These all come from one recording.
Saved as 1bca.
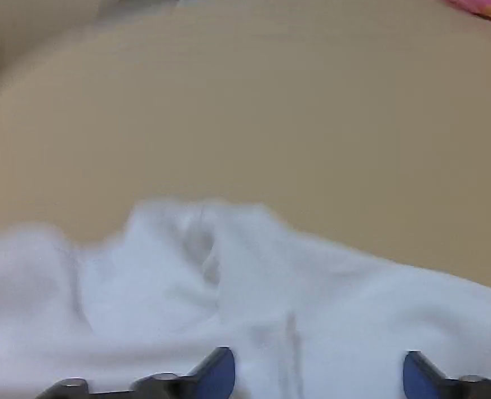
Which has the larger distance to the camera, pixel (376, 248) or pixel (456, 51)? pixel (456, 51)
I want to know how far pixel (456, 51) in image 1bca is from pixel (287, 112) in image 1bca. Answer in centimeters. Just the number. 30.1
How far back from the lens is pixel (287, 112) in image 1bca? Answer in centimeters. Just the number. 42.9
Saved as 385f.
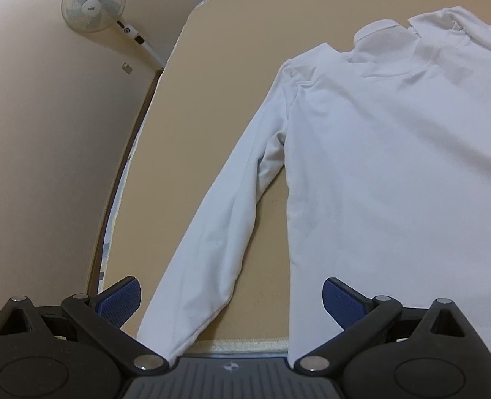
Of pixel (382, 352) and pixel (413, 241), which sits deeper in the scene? pixel (413, 241)
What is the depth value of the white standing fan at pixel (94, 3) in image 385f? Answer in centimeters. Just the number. 129.0
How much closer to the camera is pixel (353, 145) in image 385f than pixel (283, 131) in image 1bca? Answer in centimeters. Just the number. 11.9
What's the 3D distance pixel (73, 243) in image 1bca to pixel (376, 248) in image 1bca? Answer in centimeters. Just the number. 23.1
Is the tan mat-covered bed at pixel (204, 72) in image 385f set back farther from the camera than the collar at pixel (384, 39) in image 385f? Yes
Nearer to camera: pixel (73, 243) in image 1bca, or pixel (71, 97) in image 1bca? pixel (73, 243) in image 1bca
